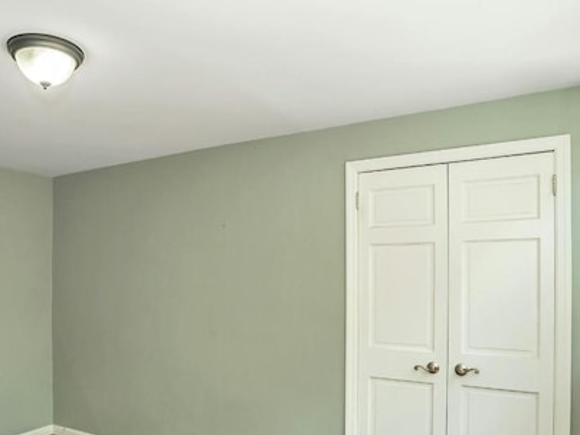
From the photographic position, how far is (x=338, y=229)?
10.3 ft

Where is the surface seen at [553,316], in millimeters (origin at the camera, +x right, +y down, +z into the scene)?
(1335, 509, 2585)

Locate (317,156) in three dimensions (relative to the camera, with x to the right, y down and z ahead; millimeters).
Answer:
(170, -396, 3258)

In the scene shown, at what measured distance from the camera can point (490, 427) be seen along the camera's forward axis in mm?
2679

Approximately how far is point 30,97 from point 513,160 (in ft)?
8.55

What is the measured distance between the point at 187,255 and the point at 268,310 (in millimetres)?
810

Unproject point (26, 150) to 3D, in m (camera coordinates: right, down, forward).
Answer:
(-1.98, -0.50, 3.53)

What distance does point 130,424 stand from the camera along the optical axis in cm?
381

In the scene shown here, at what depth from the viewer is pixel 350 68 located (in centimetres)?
233

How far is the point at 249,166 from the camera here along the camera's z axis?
11.5ft

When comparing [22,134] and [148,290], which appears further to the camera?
[148,290]

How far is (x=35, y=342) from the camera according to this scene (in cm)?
416

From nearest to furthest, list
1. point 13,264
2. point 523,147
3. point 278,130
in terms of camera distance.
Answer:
point 523,147, point 278,130, point 13,264

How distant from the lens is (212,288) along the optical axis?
3563mm

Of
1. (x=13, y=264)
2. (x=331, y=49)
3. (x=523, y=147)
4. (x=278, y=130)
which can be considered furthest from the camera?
(x=13, y=264)

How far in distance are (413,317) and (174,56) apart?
1940 mm

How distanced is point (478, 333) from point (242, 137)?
193cm

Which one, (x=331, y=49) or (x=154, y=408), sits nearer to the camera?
(x=331, y=49)

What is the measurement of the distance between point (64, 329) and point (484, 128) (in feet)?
12.3

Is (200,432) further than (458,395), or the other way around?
(200,432)

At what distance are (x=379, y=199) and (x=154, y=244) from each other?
1.84 metres

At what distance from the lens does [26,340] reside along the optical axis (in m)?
4.09

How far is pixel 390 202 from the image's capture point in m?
3.03
